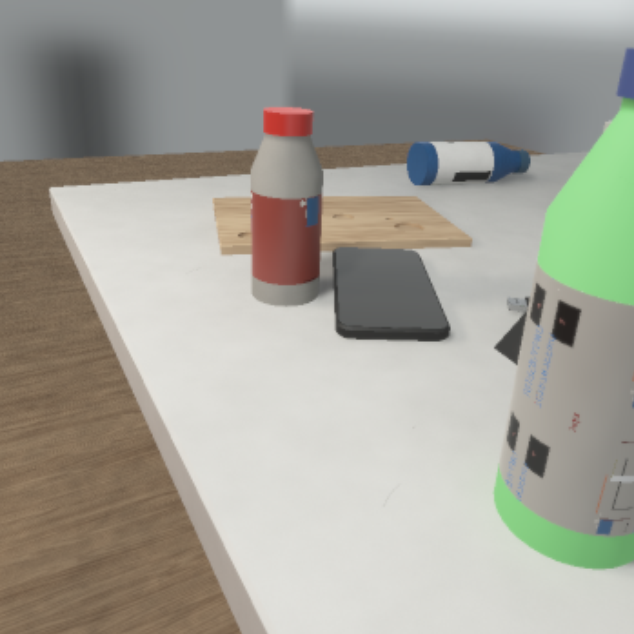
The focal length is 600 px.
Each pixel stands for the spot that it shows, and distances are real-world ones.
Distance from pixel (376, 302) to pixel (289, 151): 108 millimetres
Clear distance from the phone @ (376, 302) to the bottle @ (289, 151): 10 millimetres
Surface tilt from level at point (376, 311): 0 degrees
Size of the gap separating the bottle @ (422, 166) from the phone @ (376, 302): 239 millimetres
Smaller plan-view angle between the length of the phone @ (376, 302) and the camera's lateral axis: 89 degrees
